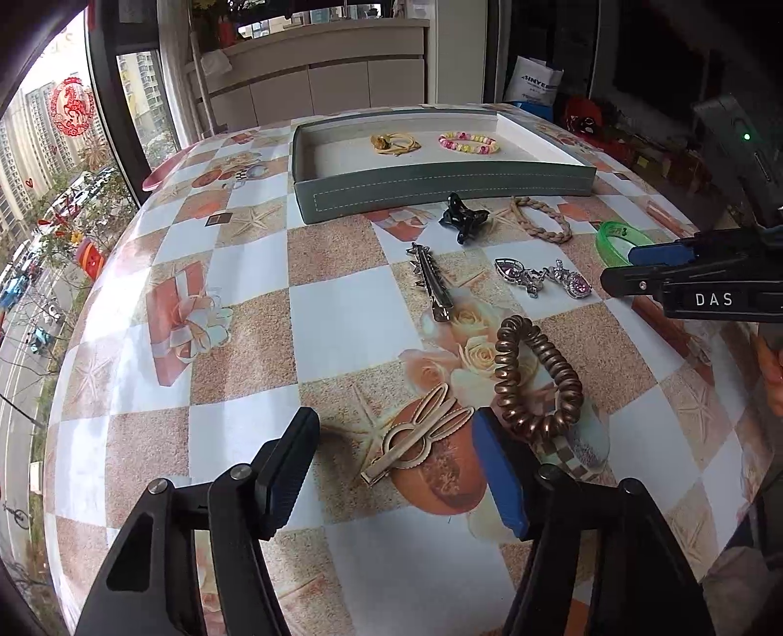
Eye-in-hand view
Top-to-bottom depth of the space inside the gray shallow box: 3cm
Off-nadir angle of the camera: 39°
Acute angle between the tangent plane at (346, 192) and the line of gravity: 2°
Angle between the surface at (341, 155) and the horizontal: 2°
